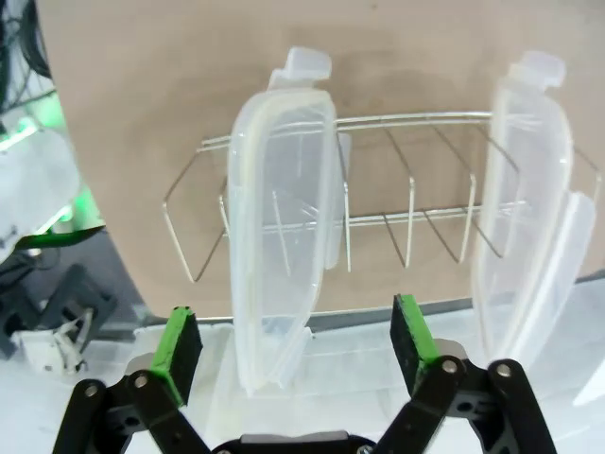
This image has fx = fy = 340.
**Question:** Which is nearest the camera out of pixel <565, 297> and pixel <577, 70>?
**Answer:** pixel <565, 297>

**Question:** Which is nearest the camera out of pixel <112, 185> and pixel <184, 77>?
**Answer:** pixel <184, 77>

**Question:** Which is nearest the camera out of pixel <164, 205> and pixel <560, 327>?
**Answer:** pixel <164, 205>

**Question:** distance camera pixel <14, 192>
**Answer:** 32 cm

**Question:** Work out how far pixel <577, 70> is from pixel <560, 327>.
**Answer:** 156 cm

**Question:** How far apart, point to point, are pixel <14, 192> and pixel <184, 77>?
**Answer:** 28 cm

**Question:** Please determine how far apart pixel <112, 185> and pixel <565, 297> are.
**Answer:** 37 cm

